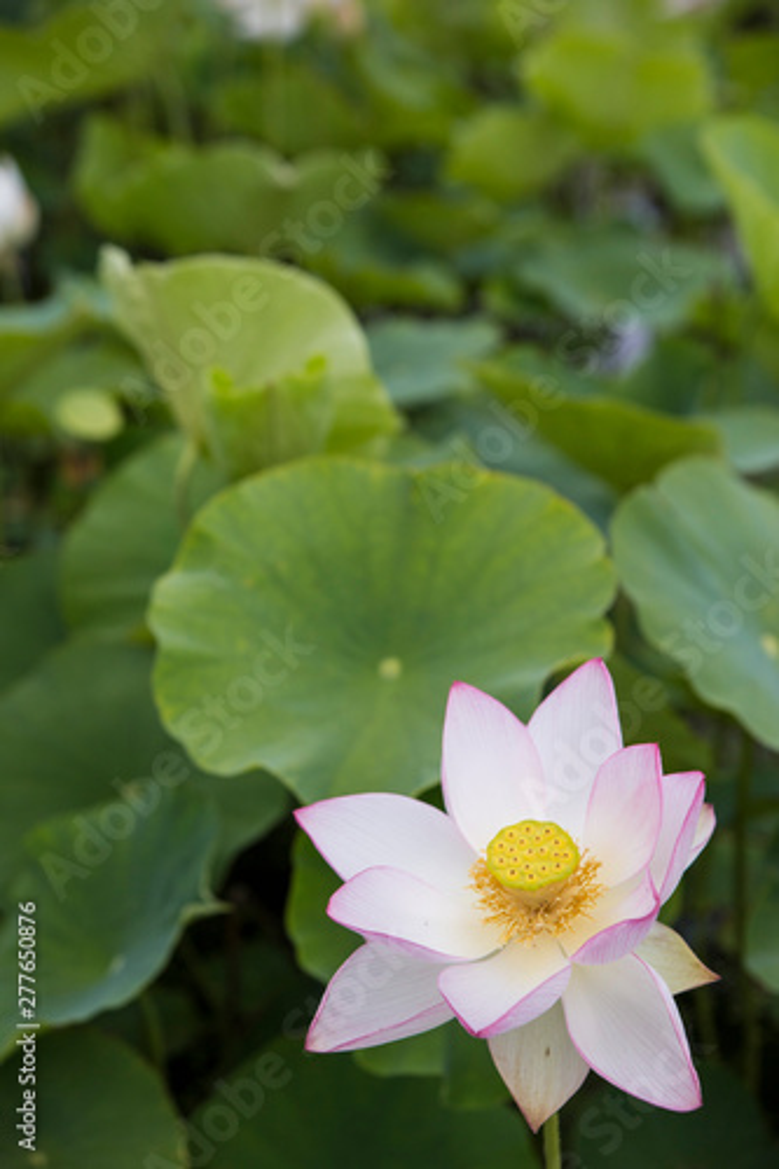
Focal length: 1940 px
Set the gripper width for the lotus flower at (522,901): how wide is it? In centimeters, please. A rough figure will do.
18
Exceeds 2 cm in width: the pink-tipped petal at (576,739)? Answer yes or no.
Yes.
What's the yellow seed pod at (532,856)'s width? In centimeters, please. A rough figure will do.
4
Which is more close to camera, the large round lotus leaf at (366,618) or the yellow seed pod at (532,856)?
yellow seed pod
How long would a straight line from the pink-tipped petal at (576,739) to the large round lotus leaf at (366,618) be? In centimeters, please. A rough figure will do.
35
From this vantage point, how far off is the lotus flower at (522,901)? In centimeters, please. A rough figure will do.
84
